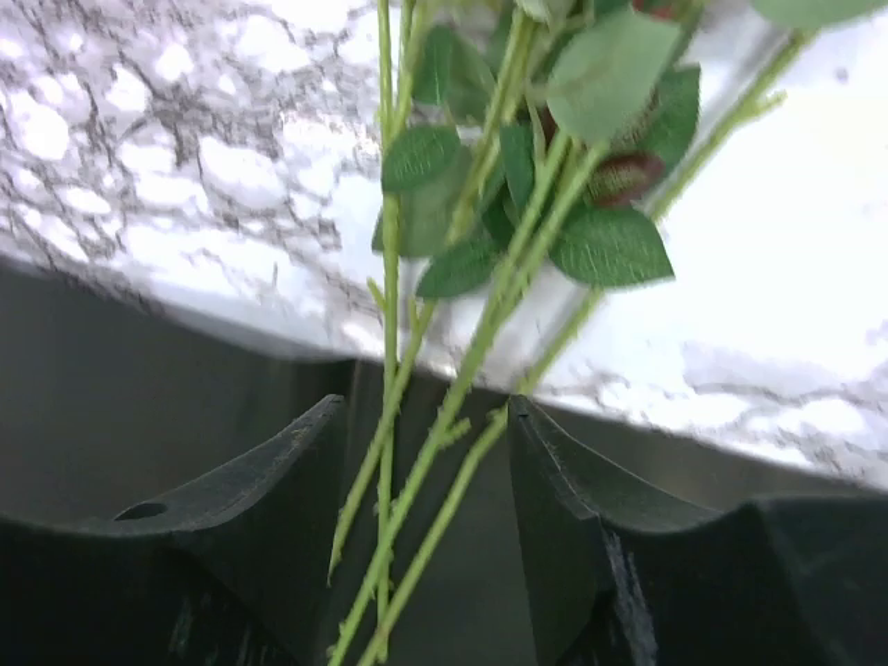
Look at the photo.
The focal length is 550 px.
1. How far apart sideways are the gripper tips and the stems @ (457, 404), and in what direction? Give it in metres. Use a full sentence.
Centering the tool tip on the stems @ (457, 404) calls for a sideways translation of 0.01 m to the right.
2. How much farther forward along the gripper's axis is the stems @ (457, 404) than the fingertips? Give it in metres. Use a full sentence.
Counting only the direction the gripper points, the stems @ (457, 404) are ahead of the jaw tips by 0.03 m.
